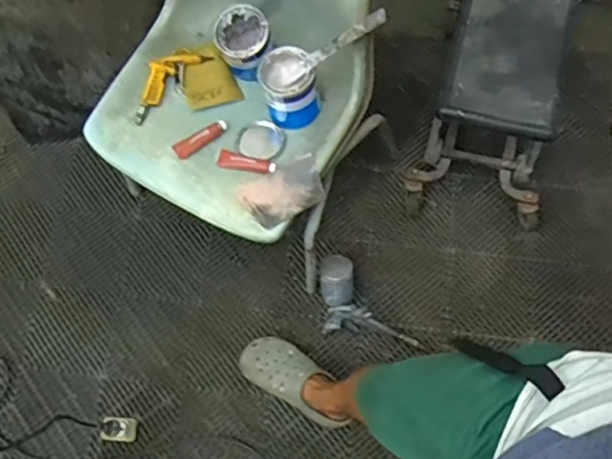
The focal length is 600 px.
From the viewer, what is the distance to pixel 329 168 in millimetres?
1133

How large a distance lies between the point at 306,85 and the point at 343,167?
0.507 m

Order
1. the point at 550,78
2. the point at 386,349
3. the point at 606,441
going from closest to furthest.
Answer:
the point at 606,441 < the point at 550,78 < the point at 386,349

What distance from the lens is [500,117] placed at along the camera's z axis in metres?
1.233

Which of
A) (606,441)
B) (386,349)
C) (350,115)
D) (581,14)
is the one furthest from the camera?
(581,14)

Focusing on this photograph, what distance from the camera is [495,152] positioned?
1439 mm

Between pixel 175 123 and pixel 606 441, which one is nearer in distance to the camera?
pixel 606 441

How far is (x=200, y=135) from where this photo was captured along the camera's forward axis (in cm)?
114.1

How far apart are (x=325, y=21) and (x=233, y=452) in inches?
38.16

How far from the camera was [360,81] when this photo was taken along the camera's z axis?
1071 mm

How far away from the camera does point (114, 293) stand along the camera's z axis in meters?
1.497

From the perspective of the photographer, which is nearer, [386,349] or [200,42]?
[200,42]

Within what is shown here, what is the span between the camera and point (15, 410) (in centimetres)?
141.5

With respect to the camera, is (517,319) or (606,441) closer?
(606,441)

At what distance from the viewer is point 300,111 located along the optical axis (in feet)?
3.793

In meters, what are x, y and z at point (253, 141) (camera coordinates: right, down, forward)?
(-0.103, -0.171, 1.159)

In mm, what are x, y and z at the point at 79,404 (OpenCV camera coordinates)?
(-539, 414, 1415)

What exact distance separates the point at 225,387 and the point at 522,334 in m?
0.726

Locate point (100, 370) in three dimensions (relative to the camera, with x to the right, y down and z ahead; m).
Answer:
(-0.497, 0.341, 1.441)

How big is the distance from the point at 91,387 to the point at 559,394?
1192 millimetres

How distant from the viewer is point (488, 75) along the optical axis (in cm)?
129.0

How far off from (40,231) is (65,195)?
0.368ft

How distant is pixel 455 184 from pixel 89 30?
95.6cm
